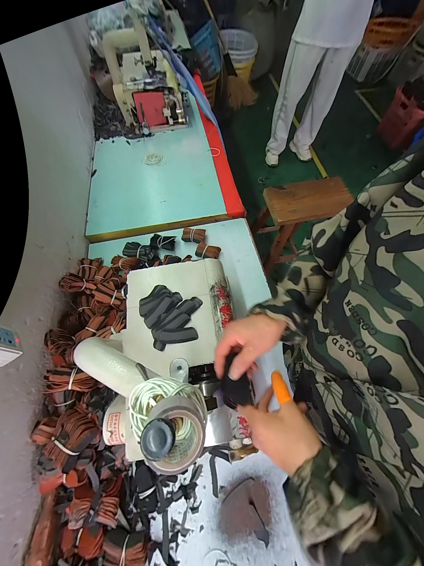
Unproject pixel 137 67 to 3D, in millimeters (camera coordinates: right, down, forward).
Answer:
(-267, -776, 709)

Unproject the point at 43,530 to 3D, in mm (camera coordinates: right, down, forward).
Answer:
(-278, 409, 325)

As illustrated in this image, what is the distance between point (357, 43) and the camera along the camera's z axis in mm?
1234

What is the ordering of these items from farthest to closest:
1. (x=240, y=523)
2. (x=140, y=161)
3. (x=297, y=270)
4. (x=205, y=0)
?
(x=205, y=0) → (x=140, y=161) → (x=240, y=523) → (x=297, y=270)

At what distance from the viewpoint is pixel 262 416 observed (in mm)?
263

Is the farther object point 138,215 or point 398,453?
point 138,215

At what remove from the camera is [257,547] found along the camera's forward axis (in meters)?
0.362

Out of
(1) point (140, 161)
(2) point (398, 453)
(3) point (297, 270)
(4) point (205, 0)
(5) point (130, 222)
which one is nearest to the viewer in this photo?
(2) point (398, 453)

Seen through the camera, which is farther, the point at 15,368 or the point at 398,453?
the point at 15,368

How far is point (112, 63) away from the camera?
0.750m

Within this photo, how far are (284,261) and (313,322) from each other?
1149 millimetres

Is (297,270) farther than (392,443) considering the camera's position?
Yes

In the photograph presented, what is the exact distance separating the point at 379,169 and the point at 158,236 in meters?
2.252

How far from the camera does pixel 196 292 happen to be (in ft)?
1.374

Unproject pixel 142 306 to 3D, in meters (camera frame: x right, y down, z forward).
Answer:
(-0.141, 0.047, 0.400)

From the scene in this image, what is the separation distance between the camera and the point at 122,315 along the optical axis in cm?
48.6

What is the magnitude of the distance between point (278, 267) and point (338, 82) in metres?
1.362

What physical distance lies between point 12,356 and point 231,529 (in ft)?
1.630

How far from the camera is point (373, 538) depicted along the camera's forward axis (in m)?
0.185

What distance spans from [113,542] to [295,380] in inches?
16.97

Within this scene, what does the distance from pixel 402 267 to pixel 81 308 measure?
582 mm

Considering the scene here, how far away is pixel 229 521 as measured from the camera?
14.82 inches

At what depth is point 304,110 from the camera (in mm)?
1631
